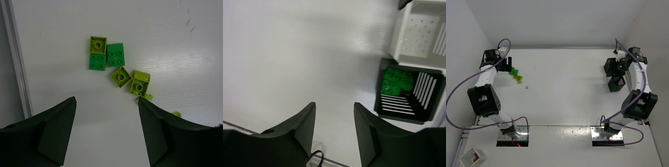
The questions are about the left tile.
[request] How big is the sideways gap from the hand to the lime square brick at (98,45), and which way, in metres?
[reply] 0.02 to the left
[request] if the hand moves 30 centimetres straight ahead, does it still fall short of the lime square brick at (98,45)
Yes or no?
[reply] No
